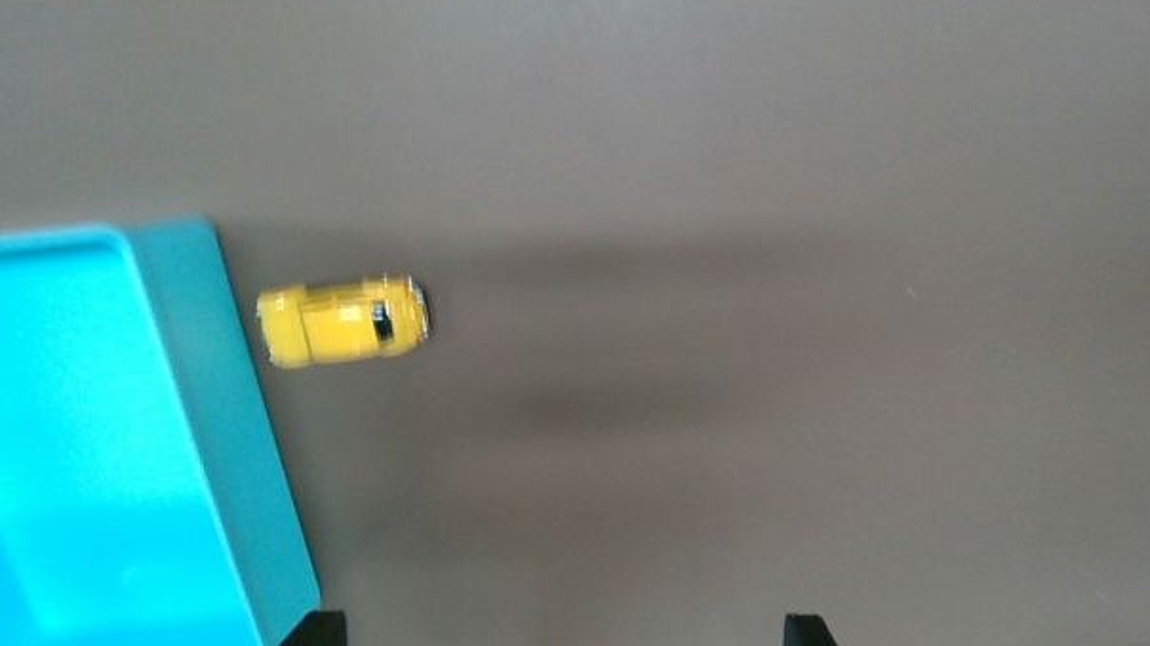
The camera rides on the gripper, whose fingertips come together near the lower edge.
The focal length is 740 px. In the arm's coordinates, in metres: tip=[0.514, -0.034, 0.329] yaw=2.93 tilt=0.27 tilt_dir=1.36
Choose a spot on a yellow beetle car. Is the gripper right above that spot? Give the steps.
Yellow beetle car: pixel (366, 319)
Going straight down, the gripper lands at: (597, 264)
Offset right in the picture ≈ -0.145 m
Offset up in the picture ≈ -0.025 m
Picture right, in the arm's axes = (cos(yaw), sin(yaw)) = (cos(2.93), sin(2.93)) = (-0.978, 0.210)
Picture up, in the arm's axes = (-sin(yaw), cos(yaw)) = (-0.210, -0.978)
Move = offset right * picture right + offset up * picture up = -0.145 * (-0.978, 0.210) + (-0.025) * (-0.210, -0.978) = (0.147, -0.006) m
Target = tip + move = (0.514, -0.034) + (0.147, -0.006) = (0.661, -0.040) m
Length of the move = sqrt(0.147^2 + (-0.006)^2) = 0.147 m
Lined up (within 0.02 m)? 0.147 >= 0.02, so no
